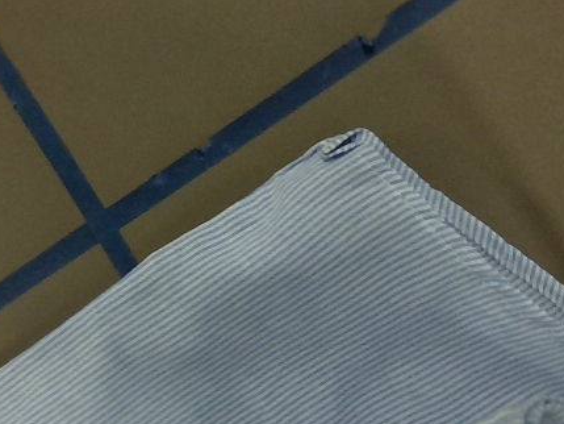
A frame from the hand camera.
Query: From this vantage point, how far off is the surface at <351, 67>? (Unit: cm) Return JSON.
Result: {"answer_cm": 22.3}
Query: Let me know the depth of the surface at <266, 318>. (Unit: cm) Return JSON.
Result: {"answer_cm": 21.7}
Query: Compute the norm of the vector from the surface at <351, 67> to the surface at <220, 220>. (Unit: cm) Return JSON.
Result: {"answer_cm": 7.3}
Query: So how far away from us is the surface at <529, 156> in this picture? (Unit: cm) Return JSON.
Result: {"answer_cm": 21.4}
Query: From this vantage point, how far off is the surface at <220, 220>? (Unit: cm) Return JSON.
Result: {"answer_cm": 21.8}
